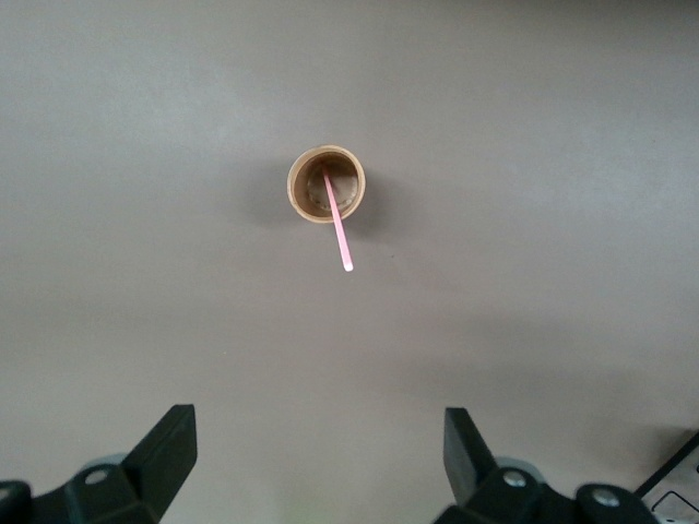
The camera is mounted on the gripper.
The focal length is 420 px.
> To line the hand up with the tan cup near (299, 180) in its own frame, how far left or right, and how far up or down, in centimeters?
left: 4.6cm, then up: 11.7cm
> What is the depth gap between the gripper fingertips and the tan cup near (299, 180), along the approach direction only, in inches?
around 13.1in
